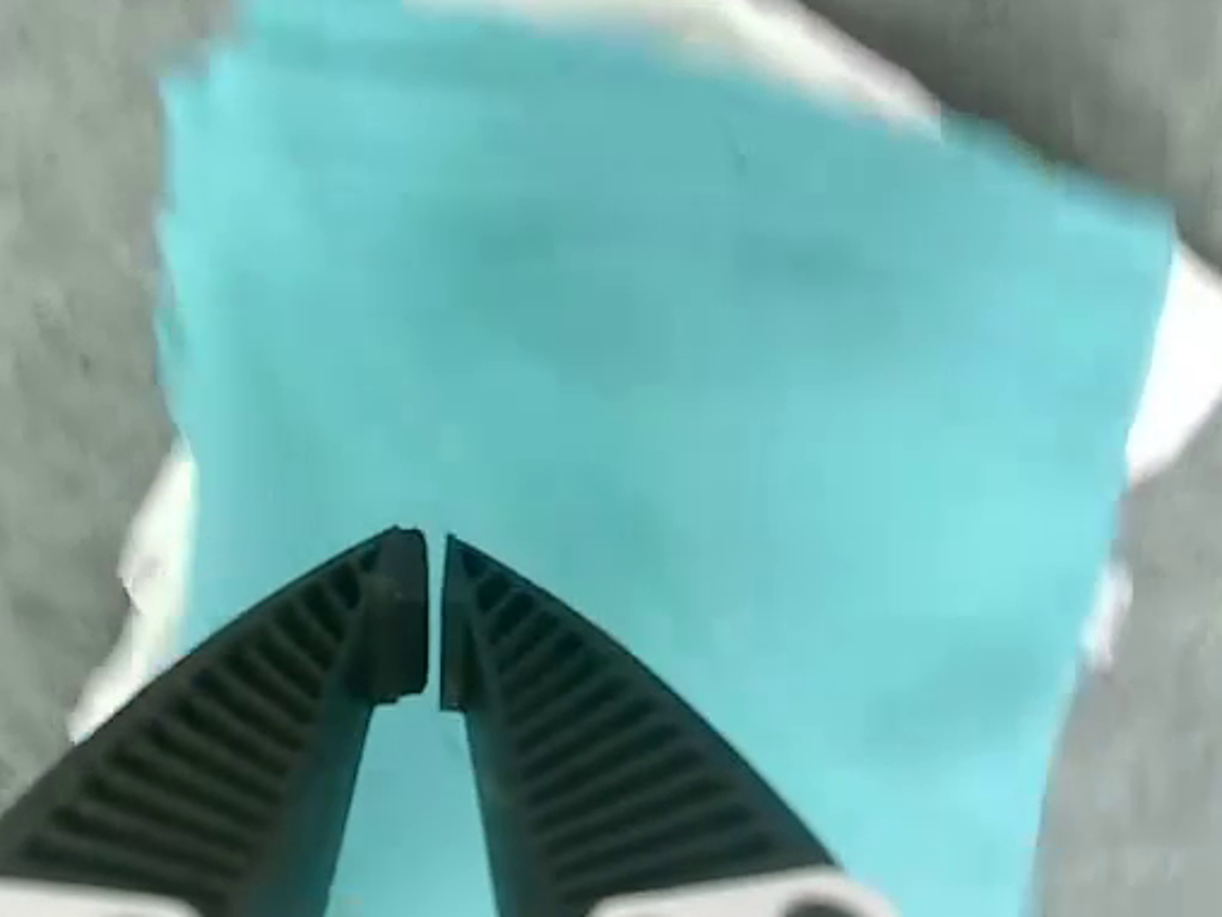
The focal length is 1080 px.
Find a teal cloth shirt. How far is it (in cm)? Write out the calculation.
Pixel: (758, 367)
Edge pixels: (158, 335), (1095, 578)
Apparent span = √((1095 − 158)² + (578 − 335)²) = 968 px
Real span ≈ 18.2 cm
Depth = focal length × real span ÷ apparent span = 1080 × 18.2 ÷ 968 = 20.3 cm
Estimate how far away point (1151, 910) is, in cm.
26.0
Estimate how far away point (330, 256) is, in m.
0.19
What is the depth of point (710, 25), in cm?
18.4
